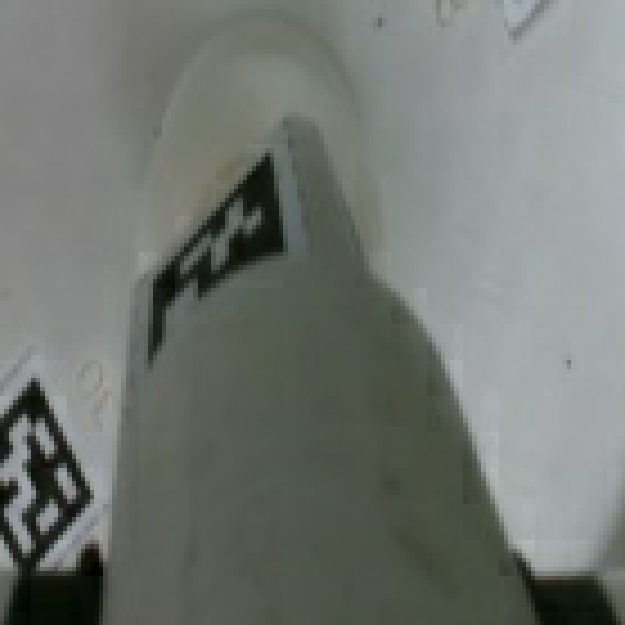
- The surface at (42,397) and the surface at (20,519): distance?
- ~0.019 meters
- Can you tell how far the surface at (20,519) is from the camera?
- ~0.163 meters
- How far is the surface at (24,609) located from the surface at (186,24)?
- ~0.082 meters
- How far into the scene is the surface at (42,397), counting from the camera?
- ~0.158 meters
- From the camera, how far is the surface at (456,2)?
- ~0.144 meters
